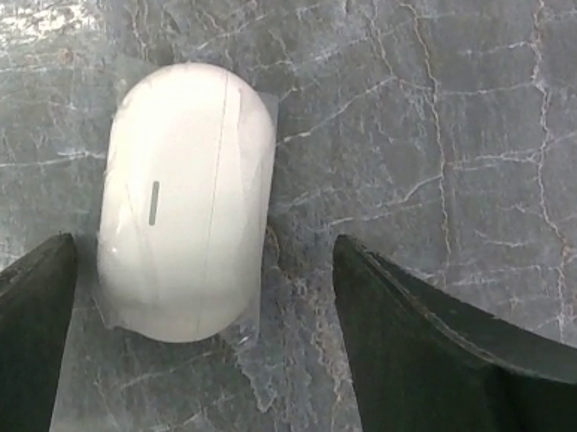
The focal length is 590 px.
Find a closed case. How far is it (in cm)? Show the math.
Position in the image: (187, 204)
Edge pixels: (171, 342), (197, 63)
Size in pixels = sqrt((197 - 171)^2 + (342 - 63)^2) = 280 px
True size: about 6.6 cm
Distance from the camera = focal length * true size / size in pixels = 590 * 6.6 / 280 = 13.9 cm
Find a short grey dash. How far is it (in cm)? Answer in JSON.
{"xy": [154, 198], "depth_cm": 13.2}
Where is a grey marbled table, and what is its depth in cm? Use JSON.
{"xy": [513, 37], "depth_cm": 16.2}
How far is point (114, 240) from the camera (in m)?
0.134
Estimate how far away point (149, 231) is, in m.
0.132
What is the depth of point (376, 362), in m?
0.115
